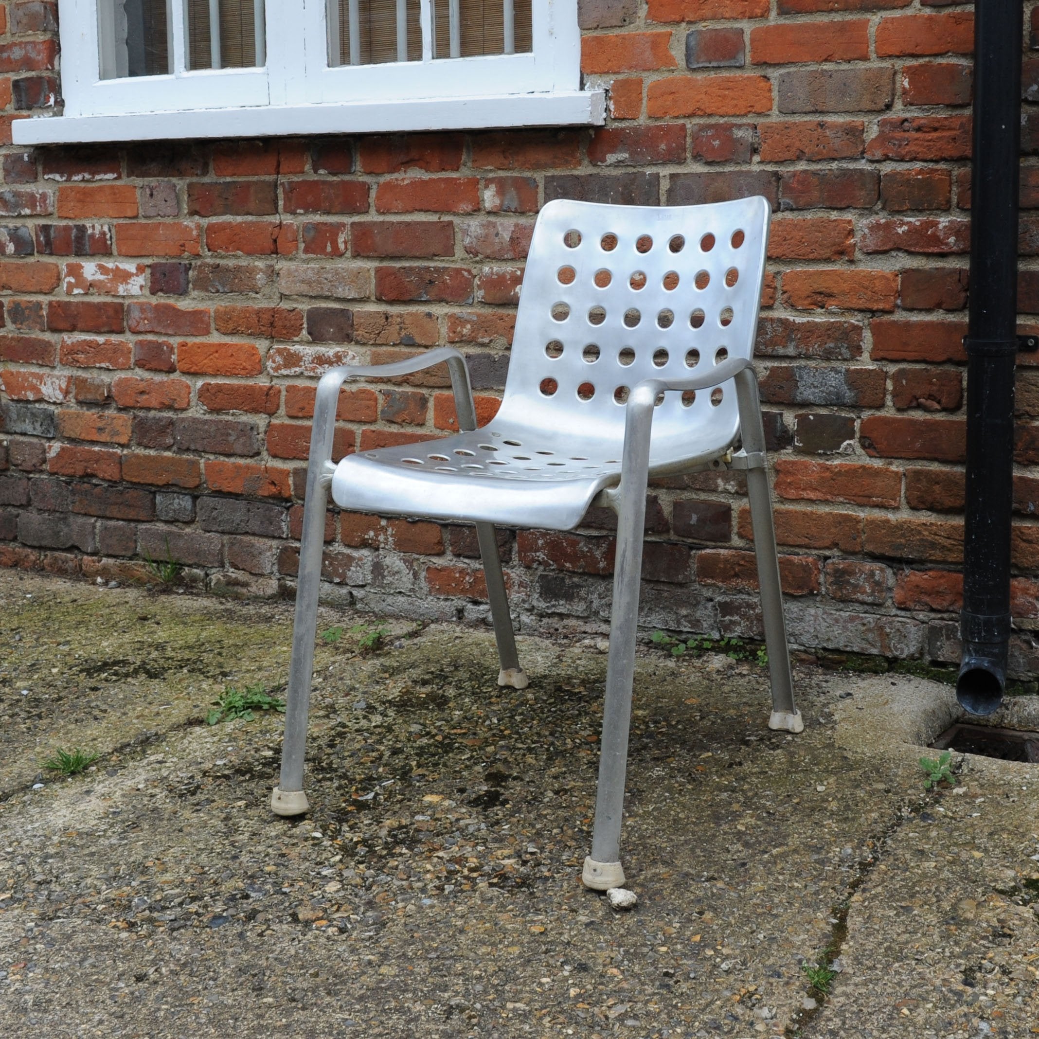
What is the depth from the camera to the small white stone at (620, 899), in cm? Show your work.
Edges: (607, 897), (638, 898)
Real size across the line of sight ≈ 4.2 cm
Apparent size = sqrt((638 - 607)^2 + (898 - 897)^2) = 31 px
Focal length ≈ 1260 px
Distance = focal length * real size / apparent size = 1260 * 4.2 / 31 = 170.7 cm
